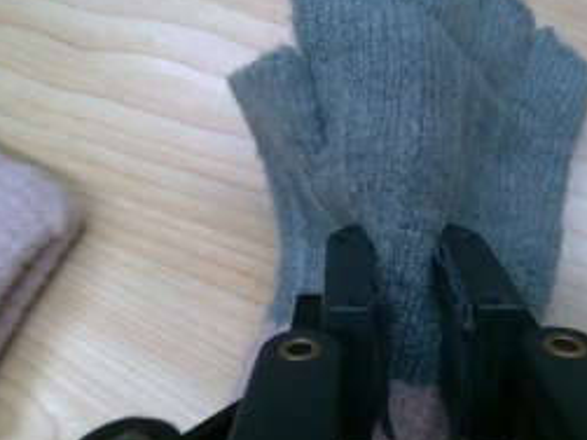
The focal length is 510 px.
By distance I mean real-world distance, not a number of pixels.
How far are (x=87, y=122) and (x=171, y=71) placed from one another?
0.03 m

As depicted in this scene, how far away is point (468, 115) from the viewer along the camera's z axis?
0.11 meters

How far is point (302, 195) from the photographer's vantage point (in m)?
0.12

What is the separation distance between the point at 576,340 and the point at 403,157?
47 millimetres

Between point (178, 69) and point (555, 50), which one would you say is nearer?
point (555, 50)

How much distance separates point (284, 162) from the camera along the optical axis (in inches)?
4.75

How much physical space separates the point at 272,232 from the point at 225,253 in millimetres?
15

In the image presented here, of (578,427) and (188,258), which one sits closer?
(578,427)

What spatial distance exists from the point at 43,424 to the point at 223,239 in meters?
0.07

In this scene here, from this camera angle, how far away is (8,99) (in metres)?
0.18

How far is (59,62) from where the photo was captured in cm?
18.2

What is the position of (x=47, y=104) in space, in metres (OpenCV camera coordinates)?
(-0.079, -0.038, 0.178)

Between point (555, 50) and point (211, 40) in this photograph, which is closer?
point (555, 50)

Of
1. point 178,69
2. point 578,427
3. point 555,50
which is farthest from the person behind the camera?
point 178,69

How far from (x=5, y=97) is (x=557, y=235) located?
178mm

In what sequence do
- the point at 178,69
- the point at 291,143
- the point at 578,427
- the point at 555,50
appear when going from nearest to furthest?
the point at 578,427 → the point at 291,143 → the point at 555,50 → the point at 178,69

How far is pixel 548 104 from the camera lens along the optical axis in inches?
5.34

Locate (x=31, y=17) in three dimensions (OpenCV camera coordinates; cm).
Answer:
(-9.0, -7.0, 18.9)

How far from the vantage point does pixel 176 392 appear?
142 mm

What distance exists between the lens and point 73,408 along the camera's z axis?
0.15 metres

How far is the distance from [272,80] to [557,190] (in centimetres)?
7.9

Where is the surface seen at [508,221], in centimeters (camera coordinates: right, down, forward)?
(5.2, 0.0, 11.8)

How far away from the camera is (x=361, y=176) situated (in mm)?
100
